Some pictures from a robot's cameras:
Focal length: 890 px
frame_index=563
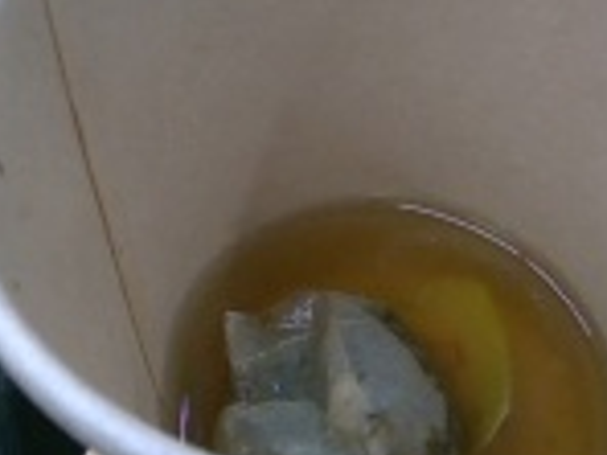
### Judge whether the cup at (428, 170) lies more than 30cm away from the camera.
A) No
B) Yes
A) No

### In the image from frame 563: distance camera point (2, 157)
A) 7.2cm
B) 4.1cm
A) 7.2cm

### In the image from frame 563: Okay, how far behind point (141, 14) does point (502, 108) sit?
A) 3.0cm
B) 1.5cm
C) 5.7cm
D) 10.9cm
A) 3.0cm

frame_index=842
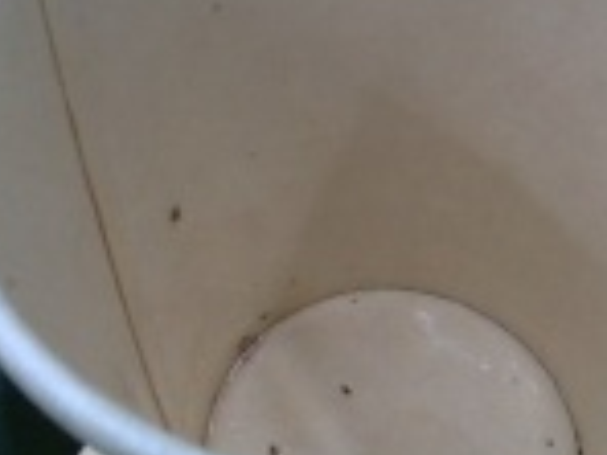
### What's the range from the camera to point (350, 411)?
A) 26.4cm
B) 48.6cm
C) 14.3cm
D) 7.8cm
C) 14.3cm

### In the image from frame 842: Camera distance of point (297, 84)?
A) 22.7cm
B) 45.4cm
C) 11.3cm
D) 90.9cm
C) 11.3cm

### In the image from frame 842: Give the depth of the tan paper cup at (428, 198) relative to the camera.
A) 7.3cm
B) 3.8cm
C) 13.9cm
C) 13.9cm

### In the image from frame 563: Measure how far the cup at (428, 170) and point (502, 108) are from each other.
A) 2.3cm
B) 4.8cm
A) 2.3cm

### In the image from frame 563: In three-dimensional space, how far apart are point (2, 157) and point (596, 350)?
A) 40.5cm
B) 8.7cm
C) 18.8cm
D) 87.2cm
B) 8.7cm

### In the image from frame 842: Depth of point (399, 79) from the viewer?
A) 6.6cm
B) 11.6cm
B) 11.6cm

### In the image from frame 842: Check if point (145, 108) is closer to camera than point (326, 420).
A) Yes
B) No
A) Yes

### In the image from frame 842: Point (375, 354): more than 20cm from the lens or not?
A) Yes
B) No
B) No

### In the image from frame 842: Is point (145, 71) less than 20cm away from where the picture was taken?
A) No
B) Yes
B) Yes

